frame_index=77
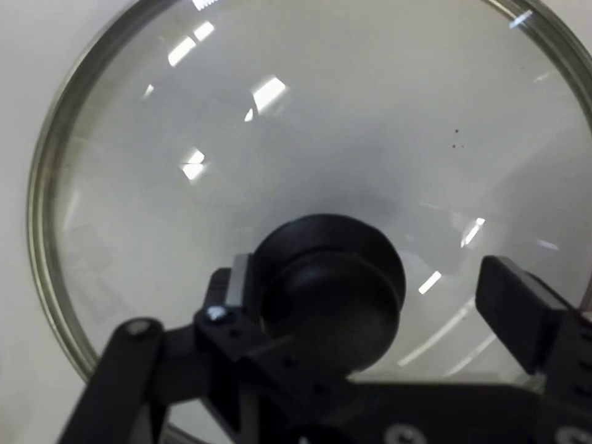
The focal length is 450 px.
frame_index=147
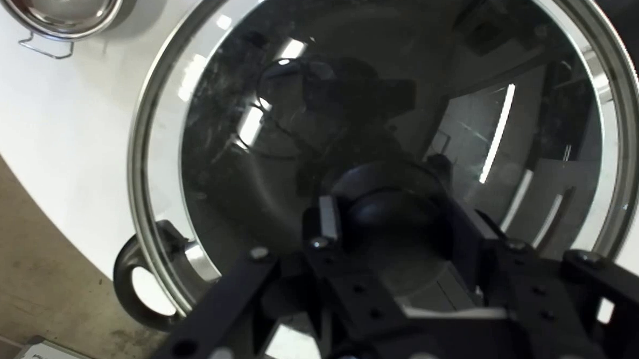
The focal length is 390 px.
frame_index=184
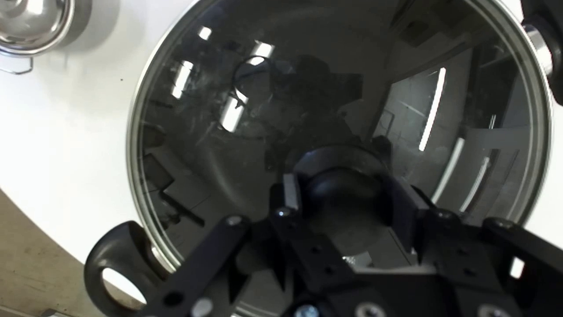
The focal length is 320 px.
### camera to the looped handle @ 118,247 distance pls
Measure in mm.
~234mm

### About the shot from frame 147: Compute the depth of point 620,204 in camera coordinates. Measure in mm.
~202mm

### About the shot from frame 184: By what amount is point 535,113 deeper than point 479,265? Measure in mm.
~93mm

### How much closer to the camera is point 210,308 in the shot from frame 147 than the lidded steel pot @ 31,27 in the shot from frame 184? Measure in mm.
145mm

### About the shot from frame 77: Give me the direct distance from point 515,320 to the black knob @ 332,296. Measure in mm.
~57mm

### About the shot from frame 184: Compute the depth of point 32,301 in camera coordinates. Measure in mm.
~1423mm

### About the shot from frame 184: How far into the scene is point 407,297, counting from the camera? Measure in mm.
~87mm

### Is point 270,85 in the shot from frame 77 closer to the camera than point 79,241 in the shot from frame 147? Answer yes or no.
yes

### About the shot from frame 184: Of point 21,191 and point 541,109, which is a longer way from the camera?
point 21,191

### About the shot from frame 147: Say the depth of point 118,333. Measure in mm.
~1470mm

